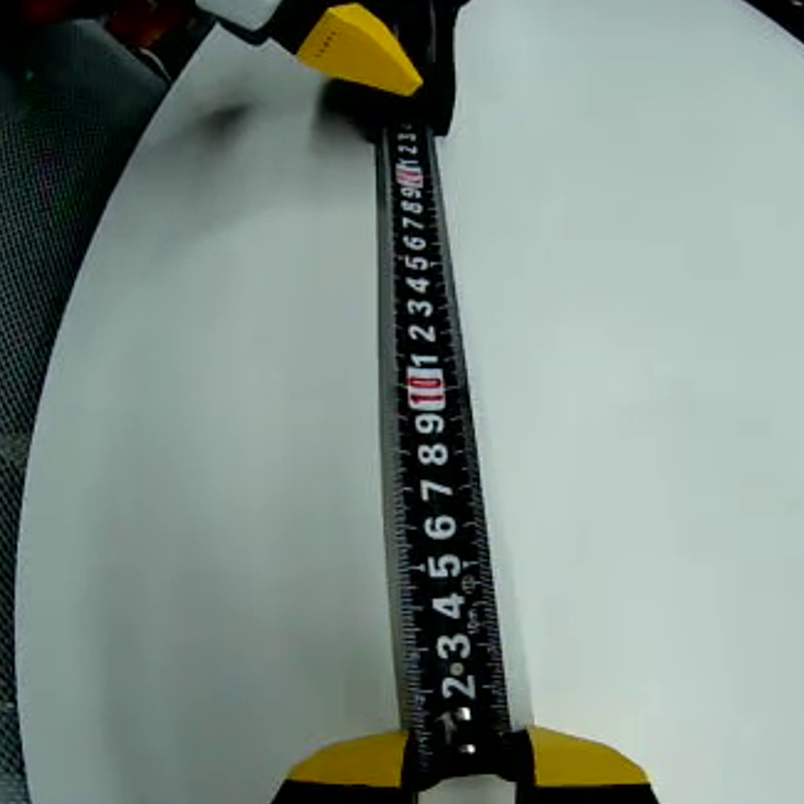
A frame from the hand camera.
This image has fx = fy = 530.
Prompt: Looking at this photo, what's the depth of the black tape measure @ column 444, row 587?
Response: 11.9 cm, roughly.

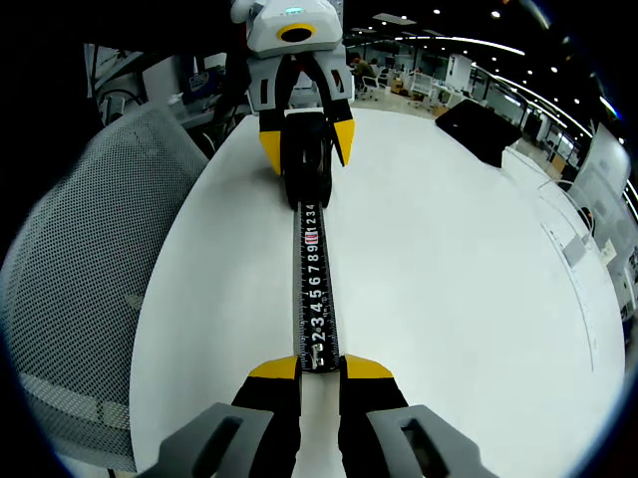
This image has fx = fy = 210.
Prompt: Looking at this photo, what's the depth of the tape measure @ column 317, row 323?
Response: 12.7 cm, roughly.

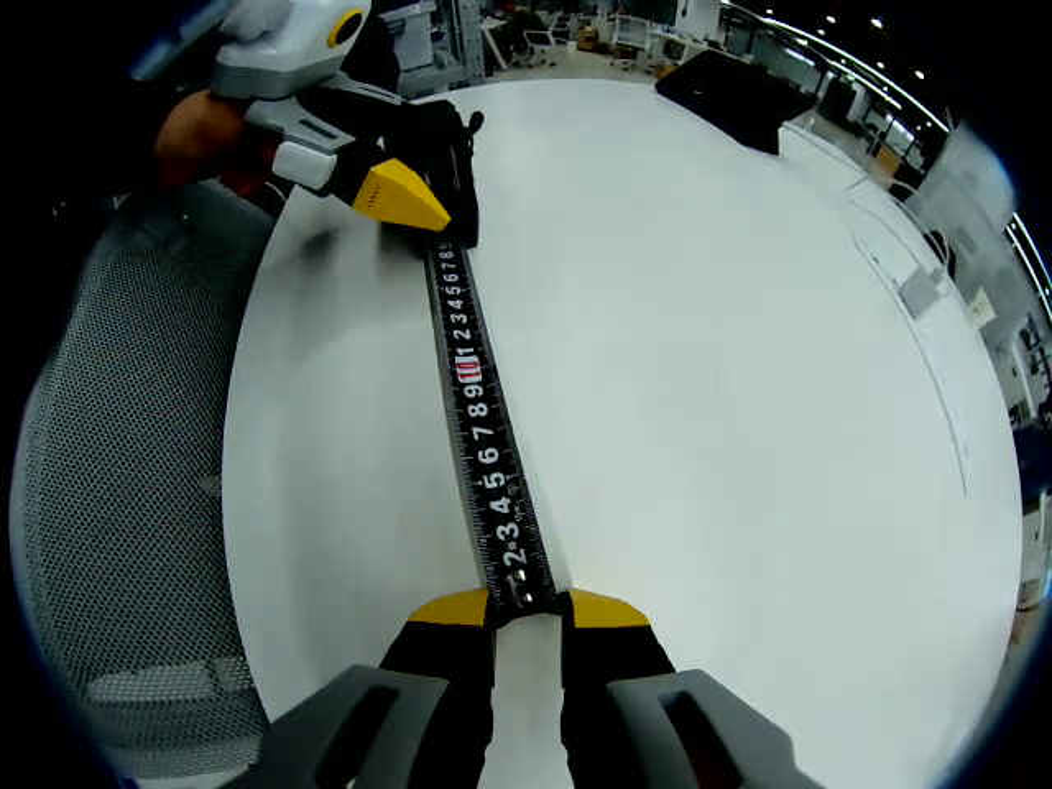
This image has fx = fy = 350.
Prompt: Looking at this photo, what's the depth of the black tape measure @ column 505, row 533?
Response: 11.3 cm, roughly.

